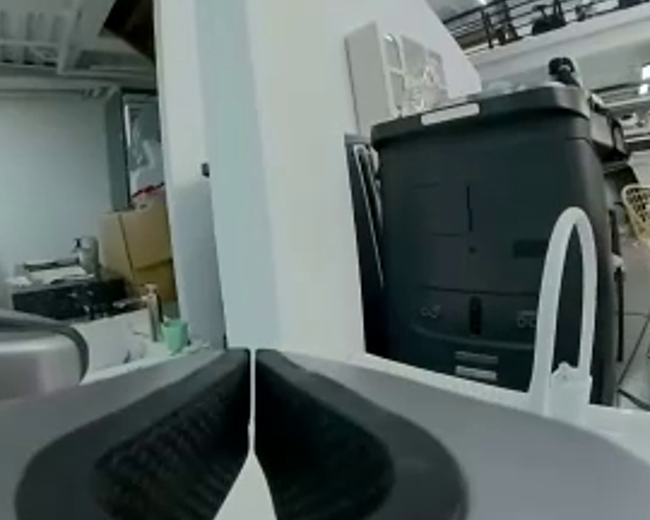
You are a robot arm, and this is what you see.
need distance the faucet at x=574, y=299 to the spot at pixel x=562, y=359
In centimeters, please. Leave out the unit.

13.4

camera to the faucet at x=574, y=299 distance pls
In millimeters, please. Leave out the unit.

724

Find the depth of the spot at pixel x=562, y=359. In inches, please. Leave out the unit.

29.9

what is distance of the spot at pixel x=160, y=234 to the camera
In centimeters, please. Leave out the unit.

157.3

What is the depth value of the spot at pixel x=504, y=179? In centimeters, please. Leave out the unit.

74.5

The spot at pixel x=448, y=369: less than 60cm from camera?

No

